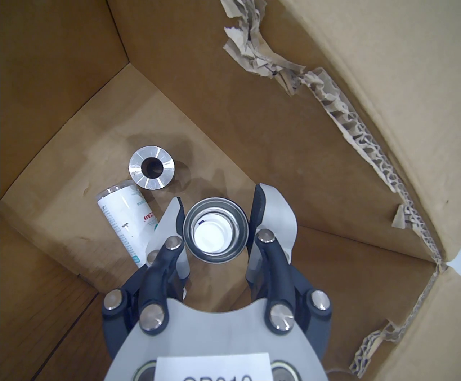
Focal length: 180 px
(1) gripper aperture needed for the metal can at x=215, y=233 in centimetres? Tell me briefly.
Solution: Around 3.9 centimetres across.
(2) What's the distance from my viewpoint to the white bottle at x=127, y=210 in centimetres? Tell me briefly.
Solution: Roughly 17.0 centimetres from the viewpoint.
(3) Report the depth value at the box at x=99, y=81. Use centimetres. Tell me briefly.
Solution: Roughly 17.7 centimetres.
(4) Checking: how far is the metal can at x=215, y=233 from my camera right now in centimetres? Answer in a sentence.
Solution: The camera is 10.3 centimetres from the metal can at x=215, y=233.
